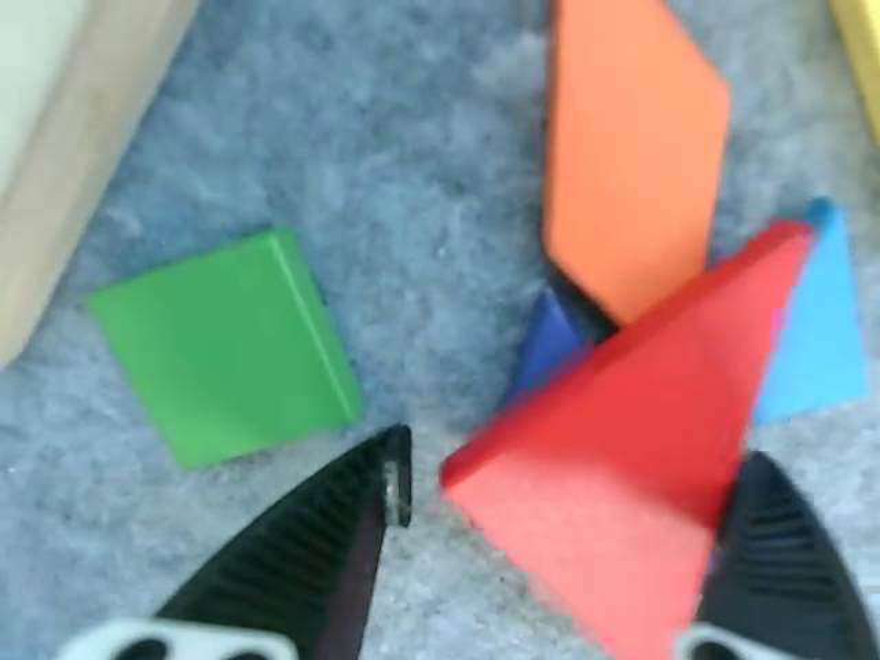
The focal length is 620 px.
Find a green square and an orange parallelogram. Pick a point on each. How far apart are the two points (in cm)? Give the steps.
Green square: pixel (222, 345), depth: about 10.3 cm
Orange parallelogram: pixel (634, 138), depth: about 9.0 cm
Offset in the image plane: about 7.1 cm
Depth offset = 10.3 - 9.0 = 1.3 cm
Straight-line distance = sqrt(offset in the image plane^2 + depth offset^2) = sqrt(7.1^2 + 1.3^2) = 7.2 cm
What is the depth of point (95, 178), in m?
0.096
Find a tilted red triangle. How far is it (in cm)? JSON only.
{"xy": [634, 440], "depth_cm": 10.0}
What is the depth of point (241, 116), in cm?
9.8
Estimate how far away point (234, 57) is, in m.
0.095
